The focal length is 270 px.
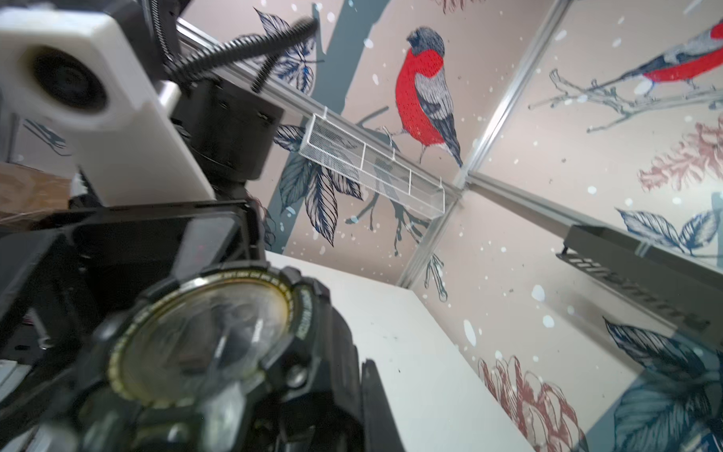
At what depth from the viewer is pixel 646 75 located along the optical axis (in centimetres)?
58.9

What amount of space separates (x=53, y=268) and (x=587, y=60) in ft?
3.30

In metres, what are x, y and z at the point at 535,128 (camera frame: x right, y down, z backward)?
(0.489, -0.257, -0.757)

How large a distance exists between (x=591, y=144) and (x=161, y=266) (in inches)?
33.19

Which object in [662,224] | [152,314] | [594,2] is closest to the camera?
[152,314]

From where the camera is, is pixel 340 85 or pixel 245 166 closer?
pixel 245 166

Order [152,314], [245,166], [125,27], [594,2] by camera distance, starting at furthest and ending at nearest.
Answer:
[594,2] > [245,166] > [125,27] > [152,314]

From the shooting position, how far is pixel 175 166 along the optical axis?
12.7 centimetres

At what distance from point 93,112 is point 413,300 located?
0.86 m

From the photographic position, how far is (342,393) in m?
0.06

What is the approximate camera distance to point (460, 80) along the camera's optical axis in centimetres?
76.7

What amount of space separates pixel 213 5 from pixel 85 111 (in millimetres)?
589

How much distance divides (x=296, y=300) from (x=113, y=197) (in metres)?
0.12

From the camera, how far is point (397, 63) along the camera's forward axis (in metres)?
0.69

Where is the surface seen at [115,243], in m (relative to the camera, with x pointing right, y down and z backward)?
(-0.113, 0.007, -0.121)

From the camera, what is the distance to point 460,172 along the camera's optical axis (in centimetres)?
88.2

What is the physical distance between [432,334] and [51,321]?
0.75 m

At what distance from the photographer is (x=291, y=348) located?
6.6 centimetres

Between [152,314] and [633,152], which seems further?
[633,152]

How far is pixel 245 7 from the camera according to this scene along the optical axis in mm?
531

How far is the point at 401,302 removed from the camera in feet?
2.69

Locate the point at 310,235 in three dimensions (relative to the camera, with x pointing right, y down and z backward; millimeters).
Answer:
(-152, 26, -794)
